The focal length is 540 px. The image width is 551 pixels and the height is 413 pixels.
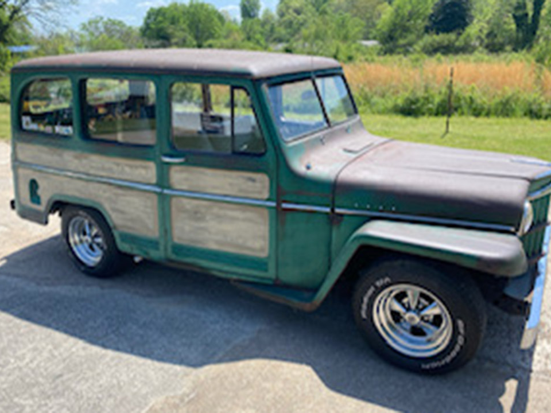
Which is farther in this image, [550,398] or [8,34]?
[8,34]

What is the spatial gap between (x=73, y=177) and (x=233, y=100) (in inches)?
77.1

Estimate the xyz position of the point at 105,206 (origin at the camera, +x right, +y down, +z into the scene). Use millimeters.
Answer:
(-1586, -3, 5016)

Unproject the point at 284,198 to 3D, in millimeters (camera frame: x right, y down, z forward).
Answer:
(71, -58, 4052)

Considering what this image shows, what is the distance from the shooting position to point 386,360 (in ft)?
12.6

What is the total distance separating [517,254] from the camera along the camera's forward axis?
3.29 metres

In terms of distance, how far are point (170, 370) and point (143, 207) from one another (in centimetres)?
153

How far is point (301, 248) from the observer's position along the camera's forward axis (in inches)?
161

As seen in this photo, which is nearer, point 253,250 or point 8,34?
point 253,250

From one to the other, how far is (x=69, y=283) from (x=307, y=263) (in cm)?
260

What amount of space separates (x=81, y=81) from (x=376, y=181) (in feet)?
9.48

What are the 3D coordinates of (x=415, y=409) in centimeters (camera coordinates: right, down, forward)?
(88, 128, 340)

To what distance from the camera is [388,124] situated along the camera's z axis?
46.0 feet

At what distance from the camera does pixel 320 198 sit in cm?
396

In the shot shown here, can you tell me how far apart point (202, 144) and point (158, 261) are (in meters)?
1.17

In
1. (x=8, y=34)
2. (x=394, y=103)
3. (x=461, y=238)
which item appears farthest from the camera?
(x=8, y=34)

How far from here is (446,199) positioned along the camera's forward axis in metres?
3.65

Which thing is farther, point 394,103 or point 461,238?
point 394,103

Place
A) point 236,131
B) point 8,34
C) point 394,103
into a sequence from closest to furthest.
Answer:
point 236,131, point 394,103, point 8,34

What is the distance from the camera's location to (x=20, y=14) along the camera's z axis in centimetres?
3811

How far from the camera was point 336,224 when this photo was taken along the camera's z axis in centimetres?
395

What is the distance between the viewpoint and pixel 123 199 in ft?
15.9

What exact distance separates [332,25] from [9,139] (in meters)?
70.5
